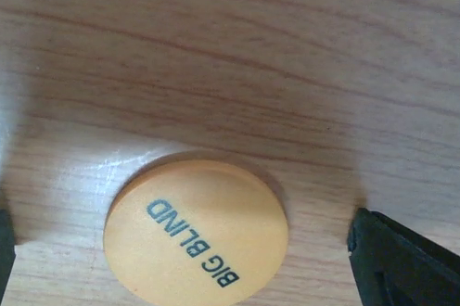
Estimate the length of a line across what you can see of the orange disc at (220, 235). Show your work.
True size ≈ 4.8 cm
Endpoints: (104, 235), (287, 235)
Size in the image = 287 − 104 = 183 px
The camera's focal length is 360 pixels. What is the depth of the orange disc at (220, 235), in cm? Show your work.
Distance from the camera = focal length × true size / size in the image = 360 × 4.8 / 183 = 9.4 cm
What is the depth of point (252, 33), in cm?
7.8
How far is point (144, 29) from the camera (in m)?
0.077
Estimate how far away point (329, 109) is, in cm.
8.4
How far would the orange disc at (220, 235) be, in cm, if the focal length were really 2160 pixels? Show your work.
Distance from the camera = focal length × true size / size in the image = 2160 × 4.8 / 183 = 56.7 cm
